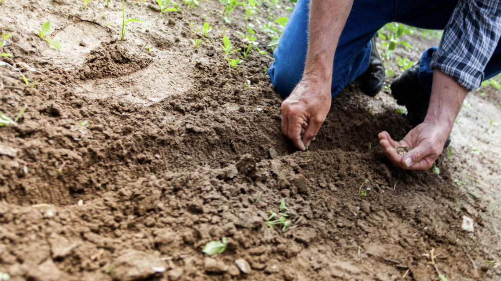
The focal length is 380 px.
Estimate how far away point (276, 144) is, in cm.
71.1
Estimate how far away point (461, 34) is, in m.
0.748
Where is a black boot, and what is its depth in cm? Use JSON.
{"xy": [412, 96], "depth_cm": 91.8}
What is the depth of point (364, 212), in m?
0.634
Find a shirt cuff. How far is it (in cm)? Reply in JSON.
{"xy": [458, 69], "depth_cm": 73.6}
